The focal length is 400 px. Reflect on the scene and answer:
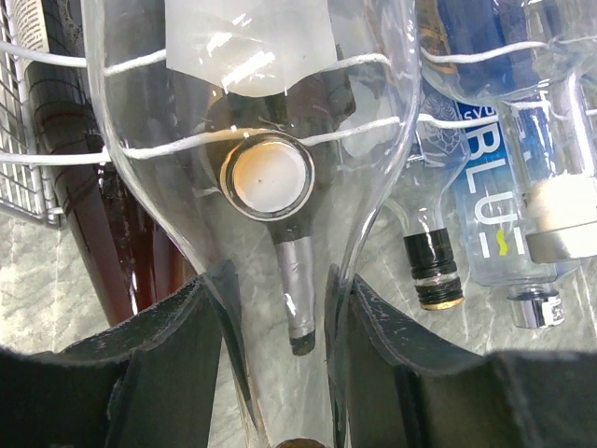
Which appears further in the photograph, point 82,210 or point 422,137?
point 422,137

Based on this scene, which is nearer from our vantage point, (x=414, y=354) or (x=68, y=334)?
(x=414, y=354)

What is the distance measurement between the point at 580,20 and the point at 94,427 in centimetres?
20.5

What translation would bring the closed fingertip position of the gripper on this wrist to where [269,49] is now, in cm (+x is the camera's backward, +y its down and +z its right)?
(0.0, -8.3, -0.6)

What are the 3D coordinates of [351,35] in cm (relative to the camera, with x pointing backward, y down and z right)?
(-13.9, -6.5, 1.8)

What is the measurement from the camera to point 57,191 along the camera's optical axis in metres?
0.204

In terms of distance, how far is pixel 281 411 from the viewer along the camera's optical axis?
0.399 feet

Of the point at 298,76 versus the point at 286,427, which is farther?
the point at 298,76

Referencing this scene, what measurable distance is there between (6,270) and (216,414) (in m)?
0.154

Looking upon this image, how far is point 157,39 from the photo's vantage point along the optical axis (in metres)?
0.142

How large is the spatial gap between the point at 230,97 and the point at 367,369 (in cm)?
11.0

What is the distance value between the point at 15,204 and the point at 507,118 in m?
0.230

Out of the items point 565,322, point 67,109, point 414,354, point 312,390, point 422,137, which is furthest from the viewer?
point 565,322

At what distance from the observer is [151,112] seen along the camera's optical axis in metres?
0.143

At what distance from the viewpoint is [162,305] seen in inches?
3.95

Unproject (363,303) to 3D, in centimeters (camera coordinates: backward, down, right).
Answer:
(-10.4, 2.1, 1.7)

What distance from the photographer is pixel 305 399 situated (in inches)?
4.75

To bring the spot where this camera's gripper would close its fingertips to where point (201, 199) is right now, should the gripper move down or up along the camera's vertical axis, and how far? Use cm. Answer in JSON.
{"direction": "up", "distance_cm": 2.7}

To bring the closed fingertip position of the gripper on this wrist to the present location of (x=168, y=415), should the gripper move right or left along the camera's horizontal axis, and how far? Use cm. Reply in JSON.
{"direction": "left", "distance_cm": 2.1}

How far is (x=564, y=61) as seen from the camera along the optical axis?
16.6 centimetres

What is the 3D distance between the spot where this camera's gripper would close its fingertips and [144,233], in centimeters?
9.3

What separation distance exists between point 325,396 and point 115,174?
0.481 feet

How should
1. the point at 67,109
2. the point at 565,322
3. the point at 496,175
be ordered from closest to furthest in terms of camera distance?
1. the point at 67,109
2. the point at 496,175
3. the point at 565,322

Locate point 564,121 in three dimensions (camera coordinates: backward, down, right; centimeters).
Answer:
(-17.2, -4.4, 11.6)

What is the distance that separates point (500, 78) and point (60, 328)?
0.270 meters

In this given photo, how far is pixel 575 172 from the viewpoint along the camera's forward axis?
0.553 ft

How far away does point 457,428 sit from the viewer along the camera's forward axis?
0.150 feet
